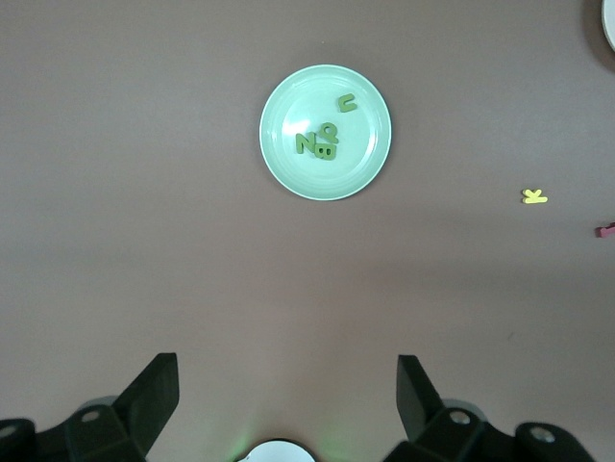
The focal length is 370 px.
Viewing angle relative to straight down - 11 deg
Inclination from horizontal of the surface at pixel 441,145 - 0 deg
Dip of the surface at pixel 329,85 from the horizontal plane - 14 deg
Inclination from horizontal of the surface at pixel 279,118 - 18 deg
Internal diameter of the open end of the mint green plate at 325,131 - 18.7 centimetres
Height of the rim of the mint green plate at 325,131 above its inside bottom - 1.5 centimetres
